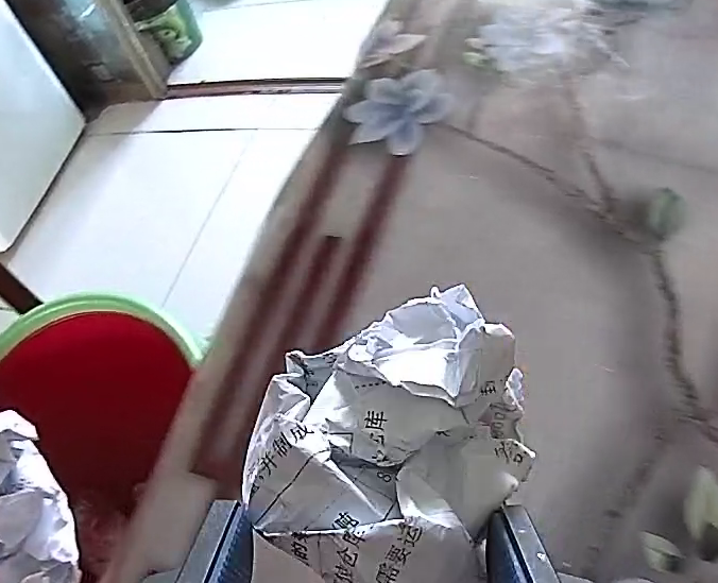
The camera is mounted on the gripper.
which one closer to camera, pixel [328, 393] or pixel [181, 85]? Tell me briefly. It's pixel [328, 393].
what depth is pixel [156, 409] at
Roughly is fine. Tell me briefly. Around 0.55 m.
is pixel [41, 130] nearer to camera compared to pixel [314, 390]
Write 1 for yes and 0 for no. 0
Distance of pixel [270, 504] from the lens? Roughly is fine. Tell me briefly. Roughly 0.12 m from the viewpoint.
